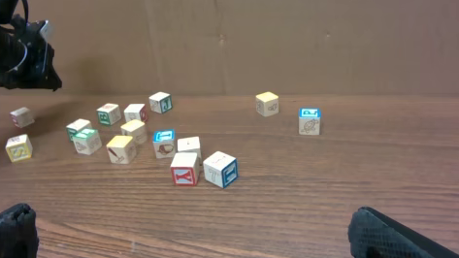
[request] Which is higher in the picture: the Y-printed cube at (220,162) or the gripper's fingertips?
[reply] the Y-printed cube at (220,162)
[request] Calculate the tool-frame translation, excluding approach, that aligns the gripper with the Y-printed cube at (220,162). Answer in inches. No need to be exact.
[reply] right: 1 in, then down: 6 in
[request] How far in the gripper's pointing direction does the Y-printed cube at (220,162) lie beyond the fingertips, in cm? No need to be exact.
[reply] approx. 25 cm
